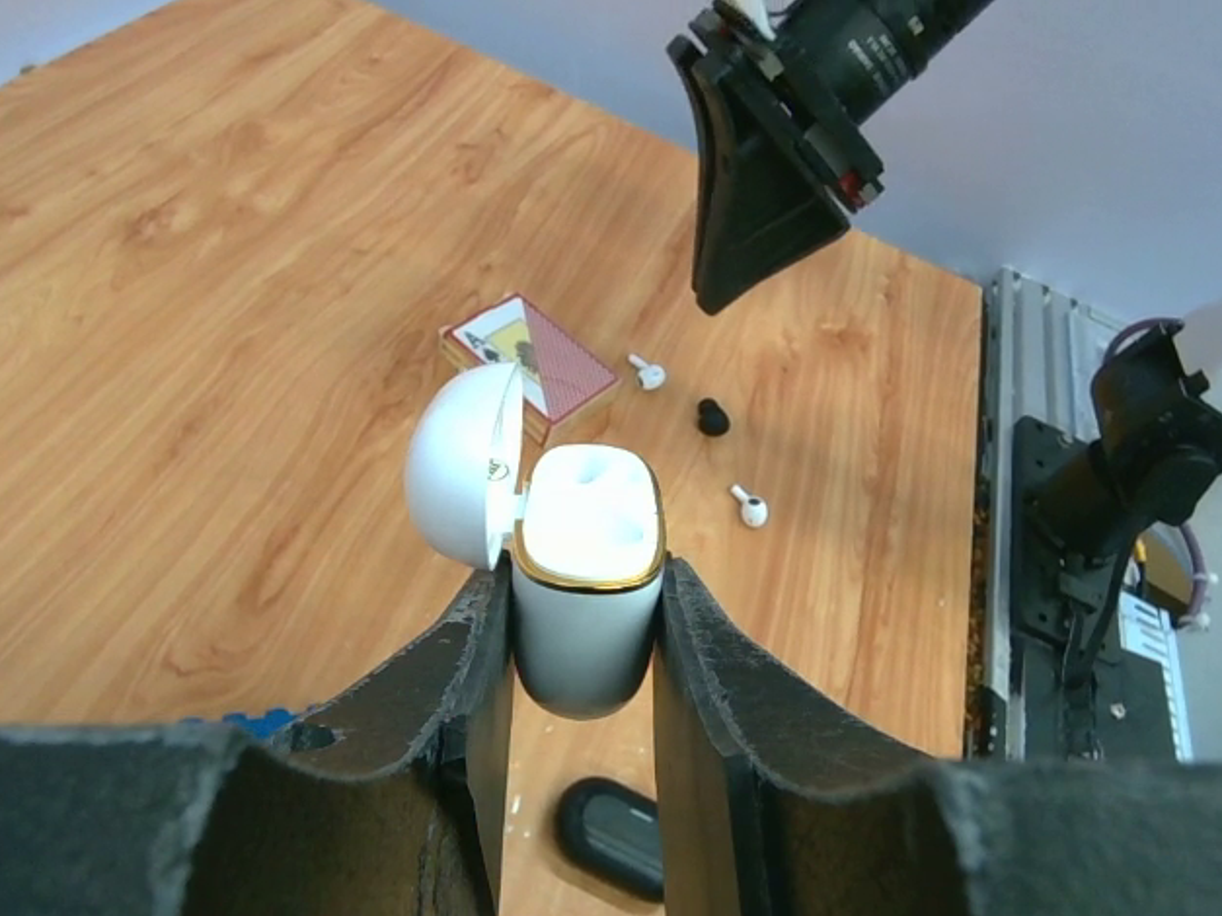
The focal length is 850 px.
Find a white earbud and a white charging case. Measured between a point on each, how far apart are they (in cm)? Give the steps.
White earbud: pixel (755, 513), depth ≈ 50.1 cm
White charging case: pixel (577, 525), depth ≈ 12.1 cm
Difference across the image ≈ 9.8 cm
Depth difference = 50.1 − 12.1 = 38.0 cm
Distance = √(difference across the image² + depth difference²) = √(9.8² + 38.0²) = 39.2 cm
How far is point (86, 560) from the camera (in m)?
0.380
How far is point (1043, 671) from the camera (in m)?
0.499
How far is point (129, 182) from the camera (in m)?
0.530
